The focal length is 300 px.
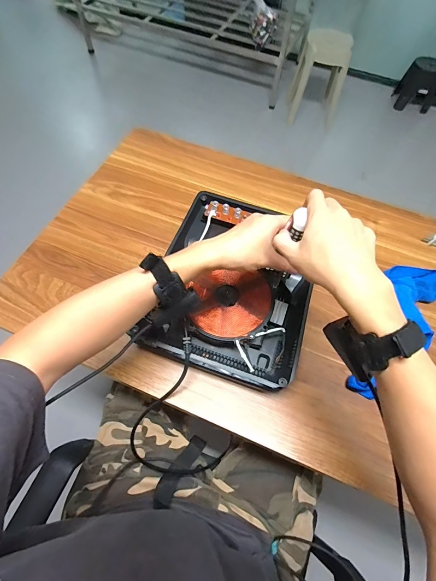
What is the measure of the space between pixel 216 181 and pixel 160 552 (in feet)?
2.195

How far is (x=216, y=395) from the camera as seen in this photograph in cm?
49.8

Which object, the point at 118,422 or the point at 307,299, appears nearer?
the point at 307,299

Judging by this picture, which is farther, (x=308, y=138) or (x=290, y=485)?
(x=308, y=138)

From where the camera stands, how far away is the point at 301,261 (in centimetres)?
33.9

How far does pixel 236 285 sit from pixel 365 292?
262 mm

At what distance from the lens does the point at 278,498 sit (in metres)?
0.573

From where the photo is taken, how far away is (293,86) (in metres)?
2.068

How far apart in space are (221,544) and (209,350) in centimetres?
25.8

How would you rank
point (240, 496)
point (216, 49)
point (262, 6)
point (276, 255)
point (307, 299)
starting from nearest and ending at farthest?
point (276, 255), point (307, 299), point (240, 496), point (262, 6), point (216, 49)

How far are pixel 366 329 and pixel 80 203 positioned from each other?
2.055 feet

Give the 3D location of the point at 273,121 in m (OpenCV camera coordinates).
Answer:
(0.402, -1.226, 2.208)

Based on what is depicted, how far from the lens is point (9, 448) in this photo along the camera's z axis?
10.39 inches

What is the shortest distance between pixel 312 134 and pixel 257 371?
80.05 inches

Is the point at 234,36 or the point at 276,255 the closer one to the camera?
the point at 276,255

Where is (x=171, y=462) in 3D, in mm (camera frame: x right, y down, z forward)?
(-94, 347, 616)

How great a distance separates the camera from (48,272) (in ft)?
1.954

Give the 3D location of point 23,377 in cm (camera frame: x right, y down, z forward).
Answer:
(-18.9, 8.4, 29.6)

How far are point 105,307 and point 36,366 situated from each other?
8.6 centimetres

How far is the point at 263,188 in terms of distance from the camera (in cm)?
72.4

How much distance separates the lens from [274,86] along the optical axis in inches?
82.23

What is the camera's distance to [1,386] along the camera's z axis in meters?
0.283

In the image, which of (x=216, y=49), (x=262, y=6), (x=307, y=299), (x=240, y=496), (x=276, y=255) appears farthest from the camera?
(x=216, y=49)
